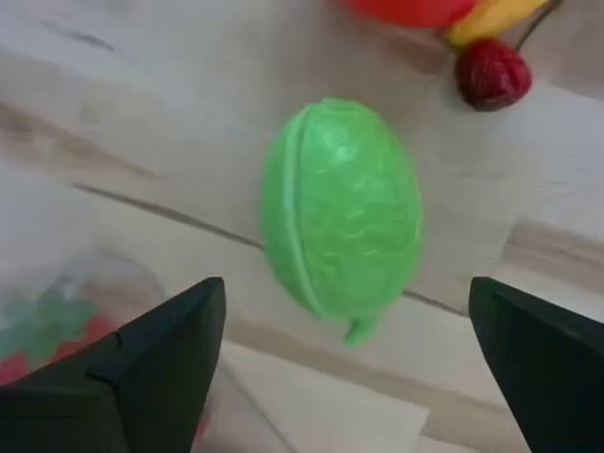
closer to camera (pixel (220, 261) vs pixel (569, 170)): Pixel (569, 170).
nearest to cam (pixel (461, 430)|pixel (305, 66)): Pixel (305, 66).
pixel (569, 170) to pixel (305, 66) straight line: 4 inches.
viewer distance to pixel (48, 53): 6 inches.
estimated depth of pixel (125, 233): 7 inches.
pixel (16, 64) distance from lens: 6 inches.
